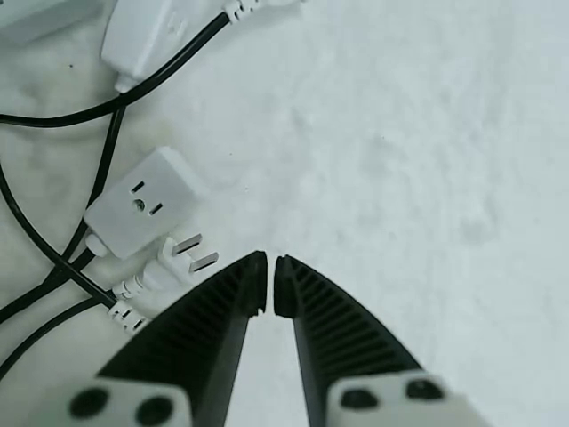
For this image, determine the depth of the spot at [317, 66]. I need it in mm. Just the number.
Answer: 192
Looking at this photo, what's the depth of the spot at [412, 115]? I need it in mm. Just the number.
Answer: 194
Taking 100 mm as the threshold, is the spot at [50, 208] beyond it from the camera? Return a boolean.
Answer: True
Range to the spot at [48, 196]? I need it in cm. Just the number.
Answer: 19.1
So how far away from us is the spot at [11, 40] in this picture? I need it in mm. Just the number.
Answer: 173
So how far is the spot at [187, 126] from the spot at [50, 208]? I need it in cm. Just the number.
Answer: 7.6
